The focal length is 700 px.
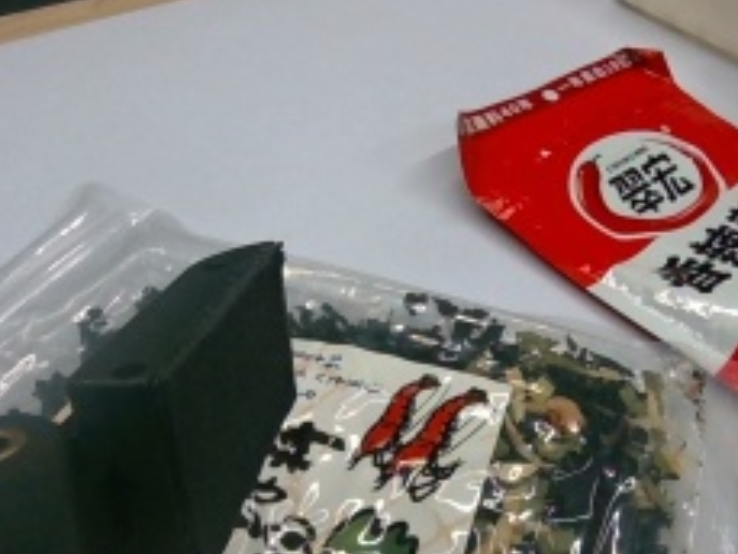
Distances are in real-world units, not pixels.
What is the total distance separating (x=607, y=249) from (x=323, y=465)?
15.4cm

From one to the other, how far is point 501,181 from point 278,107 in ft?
0.415

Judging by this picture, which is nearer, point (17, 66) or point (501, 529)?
point (501, 529)

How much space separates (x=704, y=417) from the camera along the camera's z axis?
0.688 feet

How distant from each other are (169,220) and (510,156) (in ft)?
0.482

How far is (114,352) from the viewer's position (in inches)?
3.23

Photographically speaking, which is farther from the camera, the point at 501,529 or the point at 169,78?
the point at 169,78

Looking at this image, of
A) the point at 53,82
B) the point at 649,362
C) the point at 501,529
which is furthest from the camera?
the point at 53,82

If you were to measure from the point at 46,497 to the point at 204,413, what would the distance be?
0.75 inches

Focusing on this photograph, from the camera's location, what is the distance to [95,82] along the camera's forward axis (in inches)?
15.07

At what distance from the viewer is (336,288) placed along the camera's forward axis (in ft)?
0.850

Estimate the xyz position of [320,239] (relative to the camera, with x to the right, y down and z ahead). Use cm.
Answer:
(-1.8, -1.5, 29.2)

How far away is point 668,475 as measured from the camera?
18.9 centimetres

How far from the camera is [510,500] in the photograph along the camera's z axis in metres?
0.177

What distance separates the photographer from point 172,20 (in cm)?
43.4

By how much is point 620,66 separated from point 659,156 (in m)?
0.063

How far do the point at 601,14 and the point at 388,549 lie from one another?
39.7 centimetres

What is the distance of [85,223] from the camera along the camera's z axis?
296 mm

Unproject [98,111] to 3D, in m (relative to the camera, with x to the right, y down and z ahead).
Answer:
(-0.126, -0.078, 0.363)

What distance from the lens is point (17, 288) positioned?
0.267 metres

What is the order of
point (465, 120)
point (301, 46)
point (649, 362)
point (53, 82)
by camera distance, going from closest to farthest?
1. point (649, 362)
2. point (465, 120)
3. point (53, 82)
4. point (301, 46)

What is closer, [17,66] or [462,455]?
[462,455]

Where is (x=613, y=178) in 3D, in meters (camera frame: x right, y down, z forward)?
(0.113, -0.046, 0.312)
